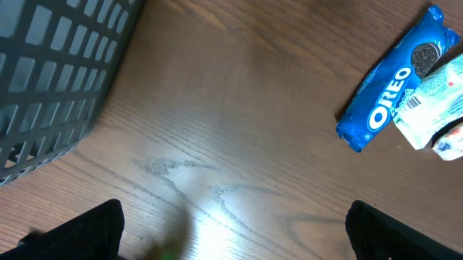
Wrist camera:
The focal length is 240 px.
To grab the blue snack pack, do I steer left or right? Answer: Right
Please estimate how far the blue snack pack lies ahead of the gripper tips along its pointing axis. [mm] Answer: 221 mm
